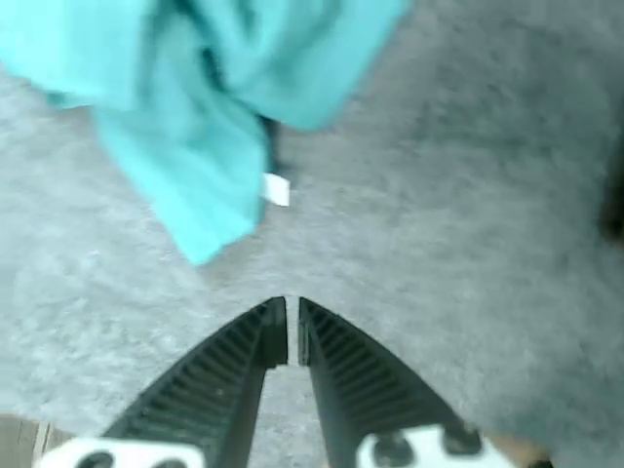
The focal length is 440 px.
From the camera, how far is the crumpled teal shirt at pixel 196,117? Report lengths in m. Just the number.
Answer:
0.198
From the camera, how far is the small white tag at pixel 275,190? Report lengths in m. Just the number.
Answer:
0.213
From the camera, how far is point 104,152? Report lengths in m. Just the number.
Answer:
0.228
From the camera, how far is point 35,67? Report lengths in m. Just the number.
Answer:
0.186
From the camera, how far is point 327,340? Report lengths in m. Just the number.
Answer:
0.113
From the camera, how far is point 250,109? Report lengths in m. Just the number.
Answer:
0.198
